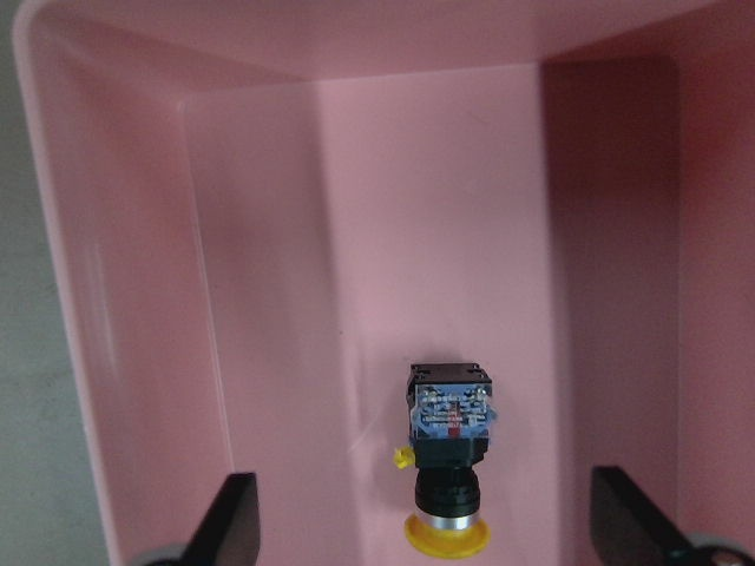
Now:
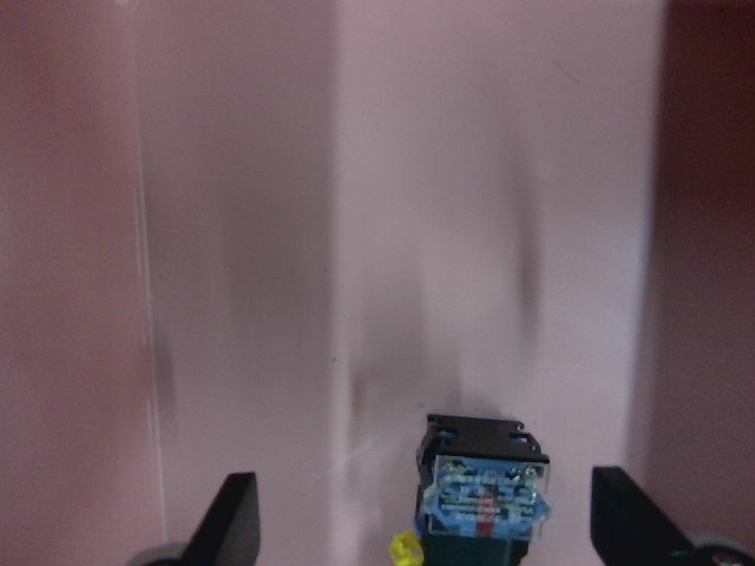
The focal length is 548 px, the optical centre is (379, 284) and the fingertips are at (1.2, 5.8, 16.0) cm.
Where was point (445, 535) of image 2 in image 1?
[428, 439]
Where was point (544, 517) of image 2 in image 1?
[493, 421]
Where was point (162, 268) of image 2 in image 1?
[216, 280]
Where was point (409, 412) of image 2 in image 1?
[399, 364]
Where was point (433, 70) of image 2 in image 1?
[386, 130]
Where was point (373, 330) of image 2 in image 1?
[366, 309]
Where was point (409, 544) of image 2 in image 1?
[406, 452]
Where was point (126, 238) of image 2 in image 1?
[196, 266]
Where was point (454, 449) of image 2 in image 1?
[428, 380]
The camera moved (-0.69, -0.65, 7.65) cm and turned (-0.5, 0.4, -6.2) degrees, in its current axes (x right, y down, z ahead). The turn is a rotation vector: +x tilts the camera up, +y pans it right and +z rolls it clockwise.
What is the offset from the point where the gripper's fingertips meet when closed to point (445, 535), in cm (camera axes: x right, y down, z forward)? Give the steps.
In image 1: (428, 439)
Lens distortion: small
Corrected for the turn = (428, 439) rotated by (0.5, -0.4, 6.2) degrees = (407, 438)
Disparity in y = 438 - 535 = -97 px
Pixels from centre = 438 - 284 = 154 px
Depth = (focal length · move down - pixels from centre · move ahead) / disparity = (548 · (-0.65) - 154 · 7.65) / (-97) = (-356.2 - 1178.1) / (-97) = -1534.3 / (-97) = 15.8 cm
Right of the camera = (x - centre x) · depth / focal length = (445 - 379) · 15.8 / 548 = 1.9 cm
Down from the camera = (y - centre y) · depth / focal length = (535 - 284) · 15.8 / 548 = 7.2 cm
Offset = (right, down, depth) - fingertips = (1.9, 7.2, 15.8) - (1.2, 5.8, 16.0) = (0.7, 1.4, -0.2) cm
Between the fingers? maybe
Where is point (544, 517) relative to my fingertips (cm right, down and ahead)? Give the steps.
In image 1: (493, 421)
Lens distortion: small
Corrected for the turn = (493, 421) rotated by (0.5, -0.4, 6.2) degrees = (474, 427)
Disparity in y = 427 - 517 = -90 px
Pixels from centre = 427 - 284 = 143 px
Depth = (focal length · move down - pixels from centre · move ahead) / disparity = (548 · (-0.65) - 143 · 7.65) / (-90) = (-356.2 - 1093.95) / (-90) = -1450.15 / (-90) = 16.1 cm
Right of the camera = (x - centre x) · depth / focal length = (544 - 379) · 16.1 / 548 = 4.8 cm
Down from the camera = (y - centre y) · depth / focal length = (517 - 284) · 16.1 / 548 = 6.8 cm
Offset = (right, down, depth) - fingertips = (4.8, 6.8, 16.1) - (1.2, 5.8, 16.0) = (3.6, 1.0, 0.1) cm
Between the fingers? maybe
